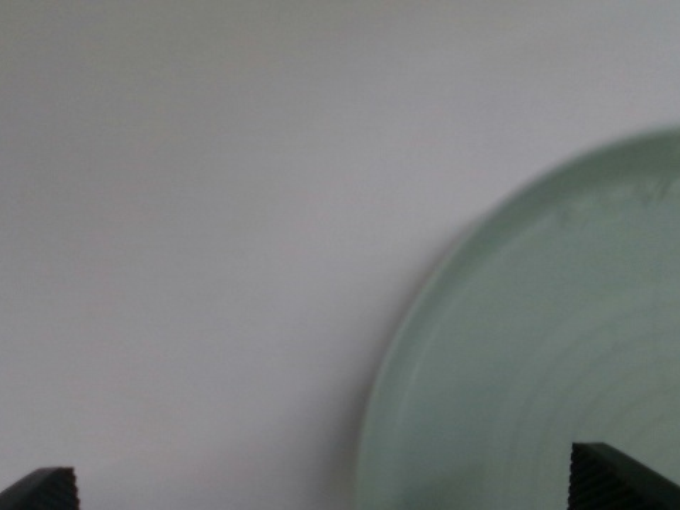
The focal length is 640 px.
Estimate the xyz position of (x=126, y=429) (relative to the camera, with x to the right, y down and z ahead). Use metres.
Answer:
(-0.051, 0.042, 0.156)

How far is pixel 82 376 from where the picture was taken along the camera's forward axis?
15.7cm

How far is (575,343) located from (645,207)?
36 mm

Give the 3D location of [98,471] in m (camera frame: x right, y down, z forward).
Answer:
(-0.058, 0.052, 0.157)

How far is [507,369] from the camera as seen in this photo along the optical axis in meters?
0.153

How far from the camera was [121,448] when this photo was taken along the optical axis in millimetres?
156

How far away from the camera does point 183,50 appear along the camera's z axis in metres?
0.159

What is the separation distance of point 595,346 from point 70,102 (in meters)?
0.139

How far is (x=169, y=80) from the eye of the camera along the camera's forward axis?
0.159 metres

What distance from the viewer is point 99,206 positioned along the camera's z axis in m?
0.157

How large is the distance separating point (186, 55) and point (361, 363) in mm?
87

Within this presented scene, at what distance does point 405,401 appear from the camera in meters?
0.155

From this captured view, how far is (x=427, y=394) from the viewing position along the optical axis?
15.4 cm

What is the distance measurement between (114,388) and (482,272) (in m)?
0.093

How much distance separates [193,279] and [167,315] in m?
0.010

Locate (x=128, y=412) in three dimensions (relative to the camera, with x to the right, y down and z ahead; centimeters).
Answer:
(-5.1, 3.8, 15.6)

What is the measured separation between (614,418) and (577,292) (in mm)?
32

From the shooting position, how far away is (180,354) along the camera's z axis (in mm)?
156
